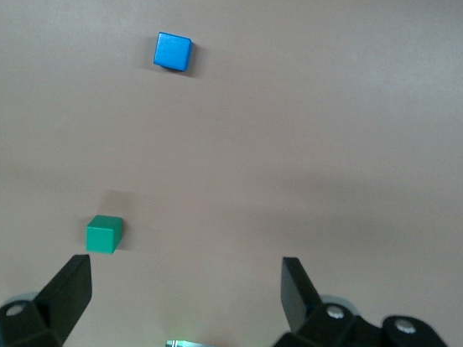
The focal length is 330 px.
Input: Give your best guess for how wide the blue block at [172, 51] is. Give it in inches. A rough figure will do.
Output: about 2 in
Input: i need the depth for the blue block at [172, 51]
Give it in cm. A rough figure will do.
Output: about 50 cm
